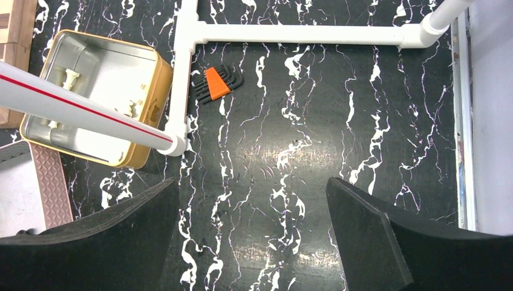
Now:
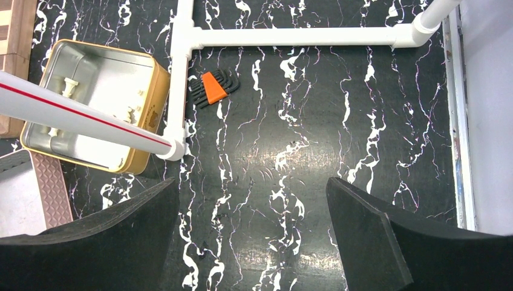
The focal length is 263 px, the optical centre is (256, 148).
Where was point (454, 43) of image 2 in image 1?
[462, 45]
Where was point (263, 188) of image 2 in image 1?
[264, 186]
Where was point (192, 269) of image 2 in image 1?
[190, 265]
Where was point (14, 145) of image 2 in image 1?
[14, 136]
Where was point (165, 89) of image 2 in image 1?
[167, 83]
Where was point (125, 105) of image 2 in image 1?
[126, 99]
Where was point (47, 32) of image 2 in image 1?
[49, 22]
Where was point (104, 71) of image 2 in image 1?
[106, 64]
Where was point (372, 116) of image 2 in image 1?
[377, 117]
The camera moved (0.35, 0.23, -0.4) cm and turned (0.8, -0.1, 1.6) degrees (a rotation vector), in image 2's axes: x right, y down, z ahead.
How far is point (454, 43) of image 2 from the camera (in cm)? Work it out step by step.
Match in image 1: (462, 45)
Lens distortion: small
With the camera's turn undone = (462, 45) rotated by (-0.8, 0.1, -1.6) degrees = (459, 43)
Shift in x = 459 - 454 = 5 px, too small to triangulate
Depth by eye ≈ 40.4 cm
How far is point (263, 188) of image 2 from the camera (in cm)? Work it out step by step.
Match in image 1: (264, 186)
Lens distortion: small
With the camera's turn undone = (264, 186) rotated by (-0.8, 0.1, -1.6) degrees = (266, 190)
Shift in x = 266 - 263 = 3 px, too small to triangulate
Depth by eye ≈ 39.8 cm
